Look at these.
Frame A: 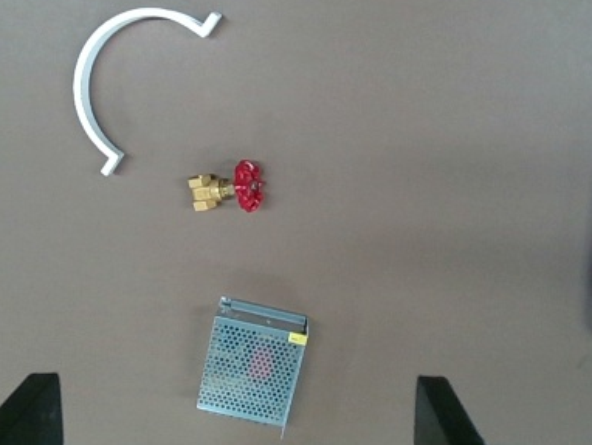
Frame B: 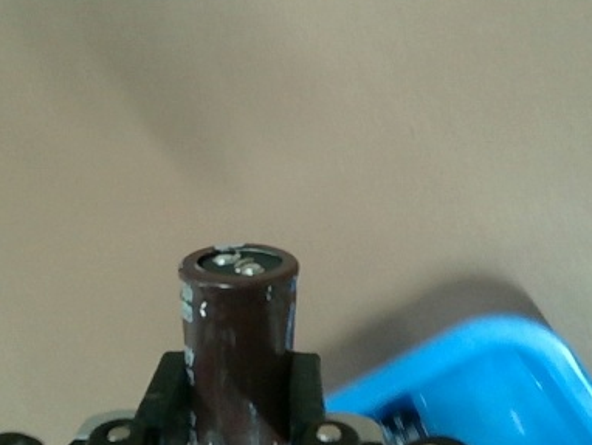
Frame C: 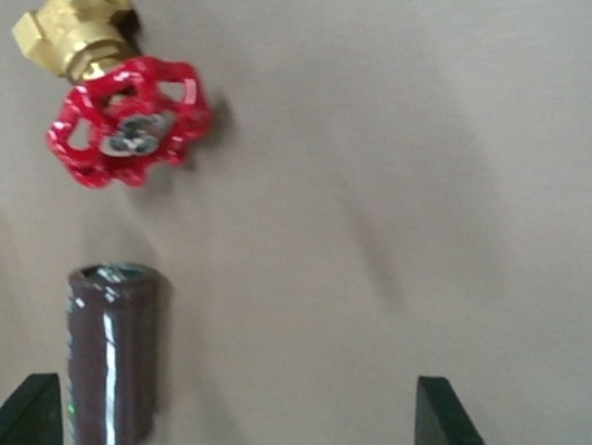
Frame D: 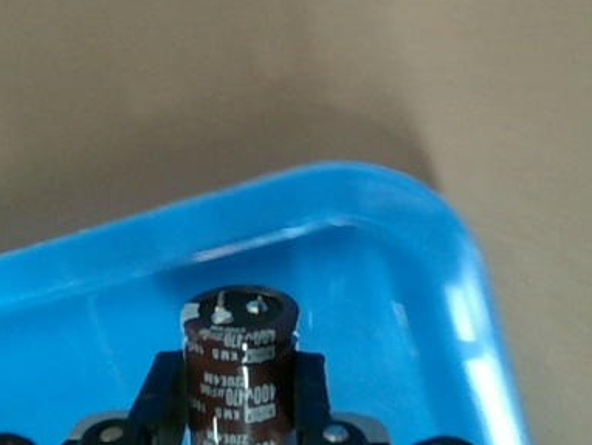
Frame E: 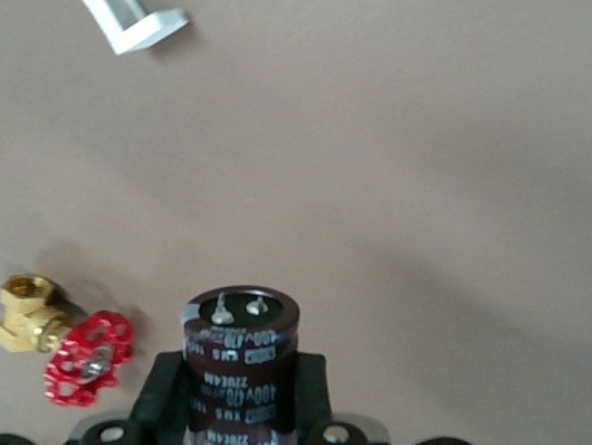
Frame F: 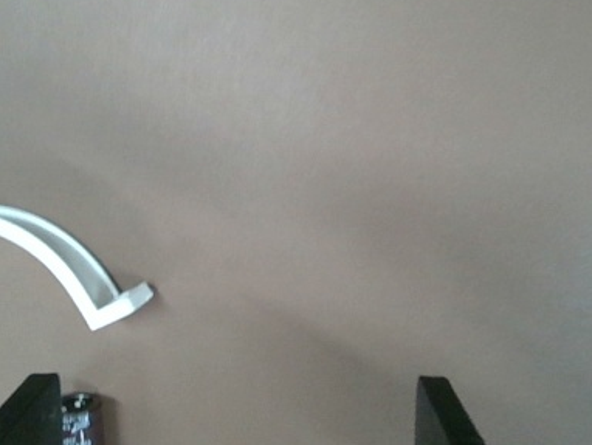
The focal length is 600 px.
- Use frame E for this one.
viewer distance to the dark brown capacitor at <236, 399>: 5.8 inches.
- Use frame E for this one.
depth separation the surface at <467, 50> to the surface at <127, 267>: 2.8 inches.
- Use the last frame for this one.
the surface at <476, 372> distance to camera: 11.6 inches.
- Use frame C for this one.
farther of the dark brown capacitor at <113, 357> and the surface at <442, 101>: The dark brown capacitor at <113, 357>.
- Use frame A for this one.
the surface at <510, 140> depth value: 24.3 inches.
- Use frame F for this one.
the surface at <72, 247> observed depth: 11.9 inches.
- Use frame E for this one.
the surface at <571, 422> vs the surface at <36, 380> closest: The surface at <571, 422>.
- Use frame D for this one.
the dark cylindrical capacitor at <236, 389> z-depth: 5.8 inches.
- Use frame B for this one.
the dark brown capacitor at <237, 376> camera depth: 5.9 inches.
